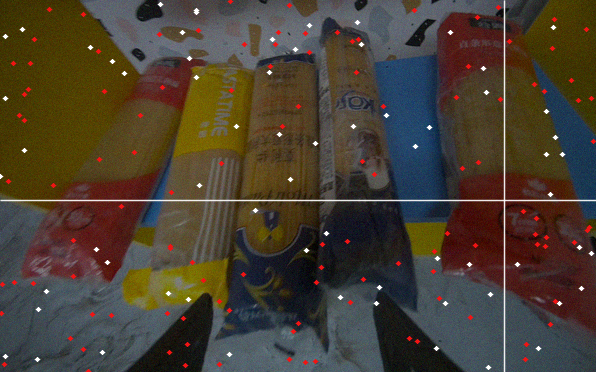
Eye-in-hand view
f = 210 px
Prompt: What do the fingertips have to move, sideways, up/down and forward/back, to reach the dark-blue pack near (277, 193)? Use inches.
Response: Left 0 inches, up 0 inches, forward 3 inches

